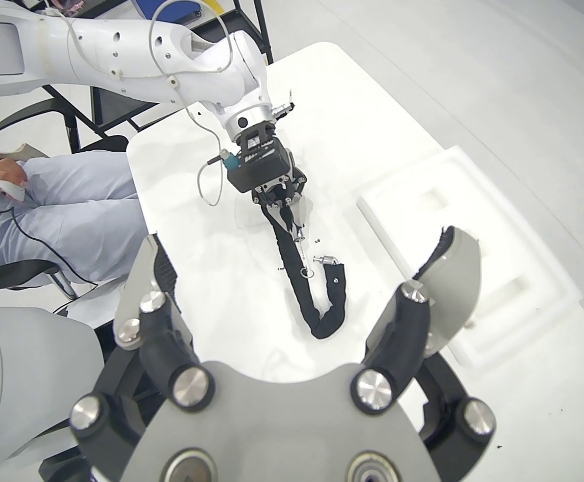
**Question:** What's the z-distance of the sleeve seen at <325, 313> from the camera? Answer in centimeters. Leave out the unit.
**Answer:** 39.8

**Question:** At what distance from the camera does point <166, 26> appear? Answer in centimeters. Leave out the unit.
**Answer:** 26.7

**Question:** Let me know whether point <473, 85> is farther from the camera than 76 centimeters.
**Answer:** Yes

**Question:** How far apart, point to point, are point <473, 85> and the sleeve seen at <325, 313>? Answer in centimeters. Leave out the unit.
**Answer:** 154.3

